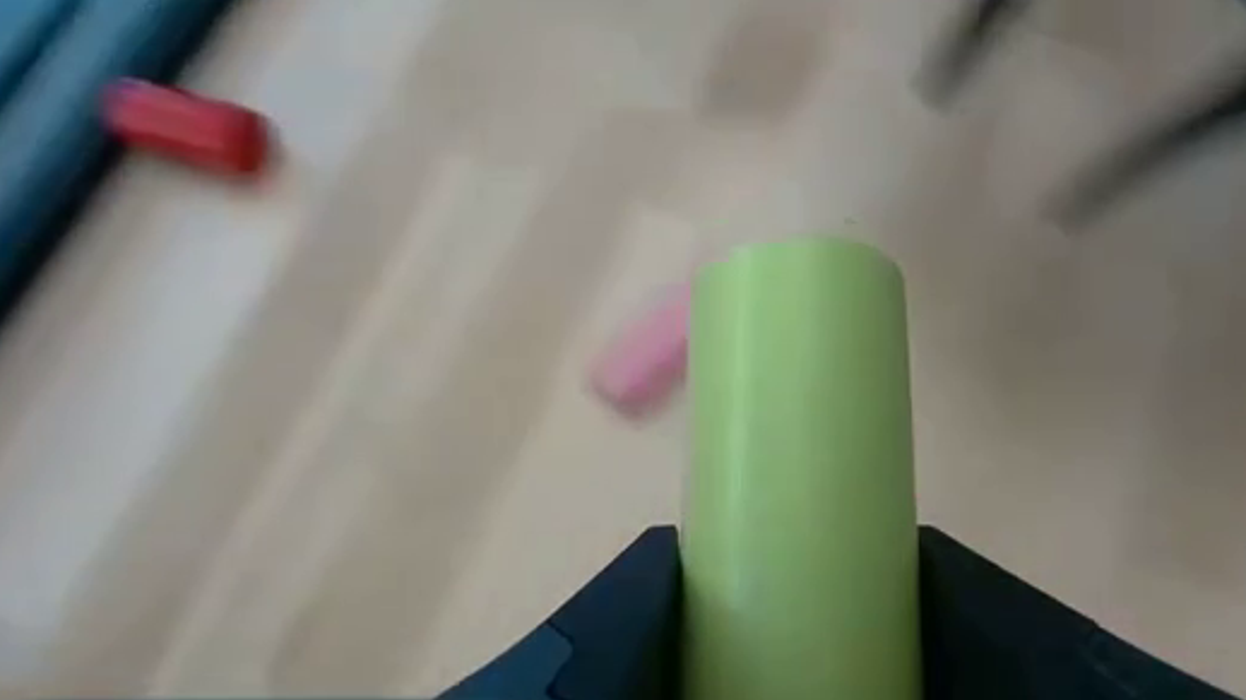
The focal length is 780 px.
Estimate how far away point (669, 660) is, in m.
0.087
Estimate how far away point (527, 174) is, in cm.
35.8
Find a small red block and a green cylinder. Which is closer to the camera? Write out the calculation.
Small red block: pixel (174, 123), depth ≈ 34.1 cm
Green cylinder: pixel (799, 547), depth ≈ 8.1 cm
Compare the depths: 8.1 < 34.1
Closer to the camera: green cylinder
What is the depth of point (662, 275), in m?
0.340
